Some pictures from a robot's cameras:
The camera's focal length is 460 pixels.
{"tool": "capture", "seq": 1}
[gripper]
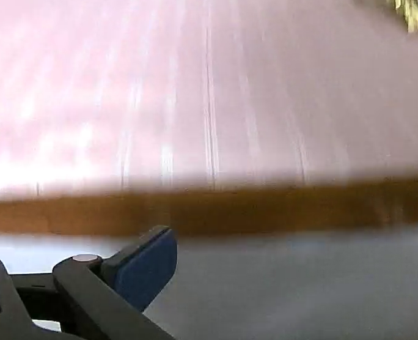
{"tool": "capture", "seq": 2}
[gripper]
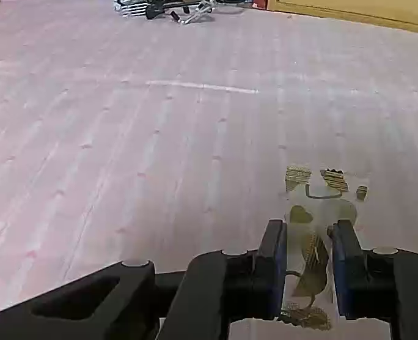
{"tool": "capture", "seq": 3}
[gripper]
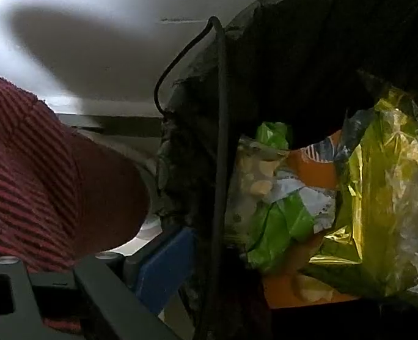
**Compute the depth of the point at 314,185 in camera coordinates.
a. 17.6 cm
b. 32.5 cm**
b

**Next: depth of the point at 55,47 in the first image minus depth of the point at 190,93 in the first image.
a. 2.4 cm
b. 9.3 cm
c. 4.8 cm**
c

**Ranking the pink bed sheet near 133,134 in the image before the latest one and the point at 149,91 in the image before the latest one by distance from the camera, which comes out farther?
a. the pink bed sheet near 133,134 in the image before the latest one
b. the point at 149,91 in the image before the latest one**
b

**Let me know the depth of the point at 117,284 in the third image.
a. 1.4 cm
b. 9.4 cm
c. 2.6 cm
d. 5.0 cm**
b

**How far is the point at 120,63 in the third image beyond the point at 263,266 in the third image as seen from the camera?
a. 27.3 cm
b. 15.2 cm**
b

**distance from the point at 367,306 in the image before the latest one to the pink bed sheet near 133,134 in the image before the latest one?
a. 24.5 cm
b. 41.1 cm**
a

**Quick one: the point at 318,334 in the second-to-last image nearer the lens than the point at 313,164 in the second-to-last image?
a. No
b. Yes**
b

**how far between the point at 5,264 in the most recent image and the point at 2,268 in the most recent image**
0.2 cm.

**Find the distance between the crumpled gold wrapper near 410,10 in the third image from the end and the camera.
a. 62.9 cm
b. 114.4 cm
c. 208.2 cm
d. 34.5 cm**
d

